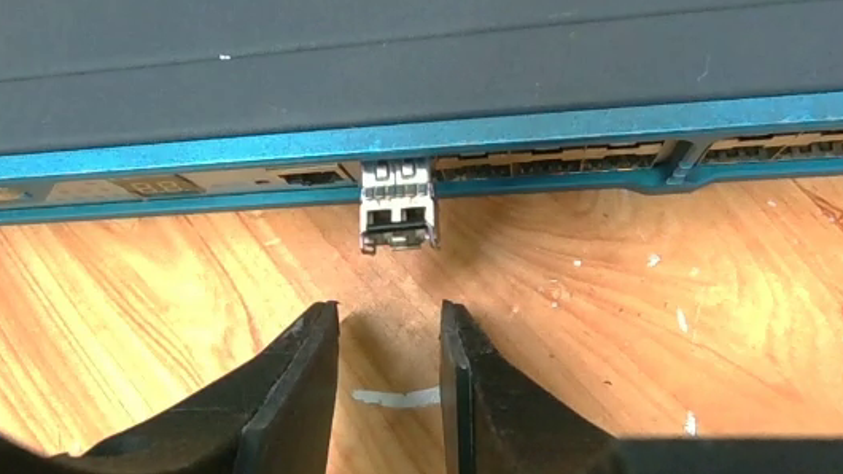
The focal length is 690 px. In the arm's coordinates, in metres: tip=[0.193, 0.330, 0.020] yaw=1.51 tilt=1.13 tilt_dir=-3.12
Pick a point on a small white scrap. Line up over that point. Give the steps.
Small white scrap: at (419, 398)
Going straight down, the gripper lands at: (393, 324)
Error right in the image: about 0.006 m
Error up in the image: about -0.016 m
Image right, in the arm's axes = (cos(yaw), sin(yaw)) = (cos(1.51), sin(1.51)) = (0.061, 0.998)
Image up, in the arm's axes = (-sin(yaw), cos(yaw)) = (-0.998, 0.061)
Move = error right * image right + error up * image up = 0.006 * (0.061, 0.998) + (-0.016) * (-0.998, 0.061) = (0.016, 0.005) m
Target = tip + move = (0.193, 0.330) + (0.016, 0.005) = (0.209, 0.335) m
Distance to move = sqrt(0.016^2 + 0.005^2) = 0.017 m
Lined up to begin with (within 0.02 m)? 0.017 < 0.02, so yes
